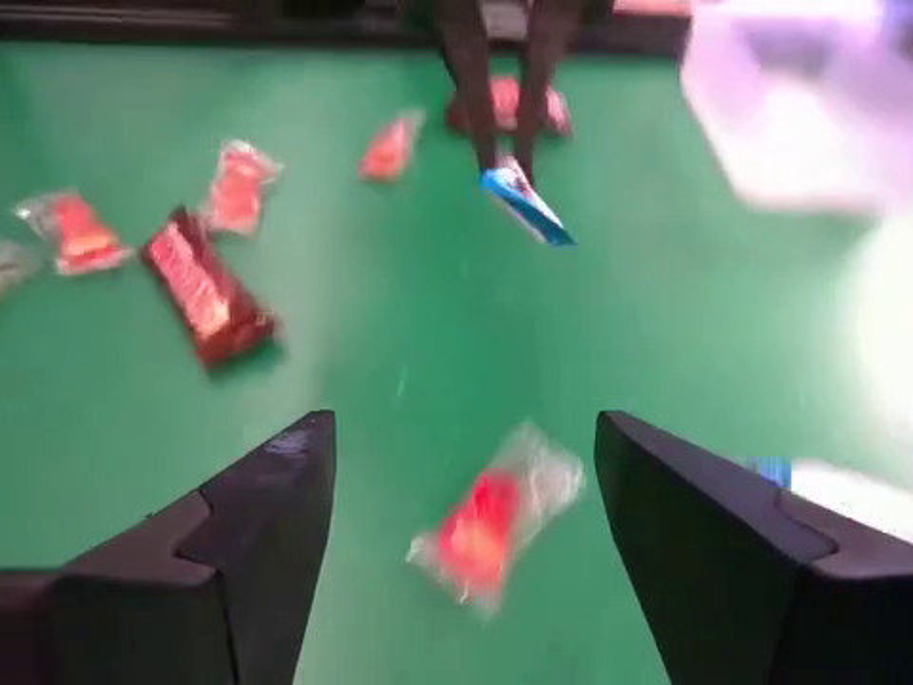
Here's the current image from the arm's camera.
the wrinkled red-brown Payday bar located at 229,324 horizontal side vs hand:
left
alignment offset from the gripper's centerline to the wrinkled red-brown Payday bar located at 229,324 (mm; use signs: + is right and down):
[-101, 38]
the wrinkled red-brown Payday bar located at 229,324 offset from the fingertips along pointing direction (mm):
175
